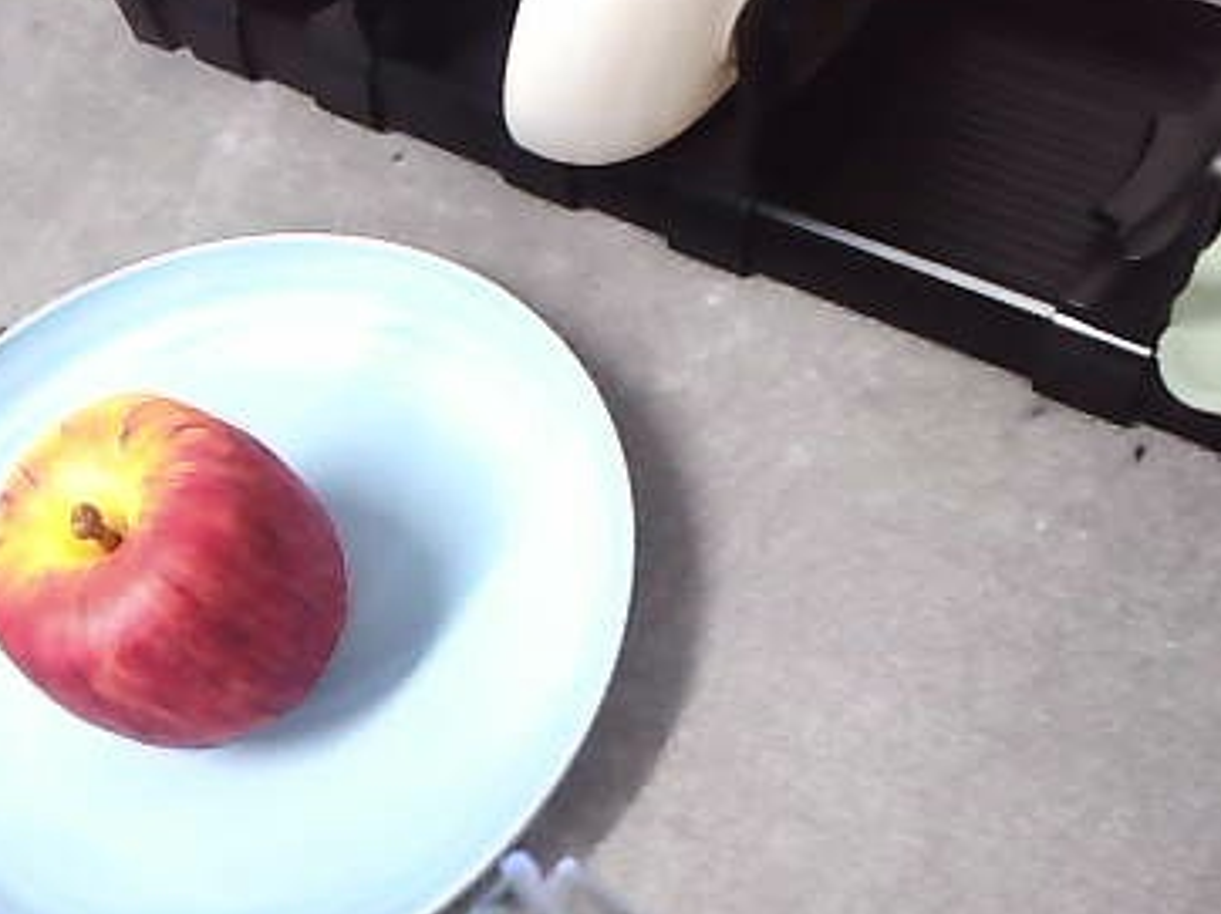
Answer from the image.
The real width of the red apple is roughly 75 mm.
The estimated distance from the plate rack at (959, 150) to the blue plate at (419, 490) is 162 mm.
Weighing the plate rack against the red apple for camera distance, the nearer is the red apple.
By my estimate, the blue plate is 373 mm from the camera.
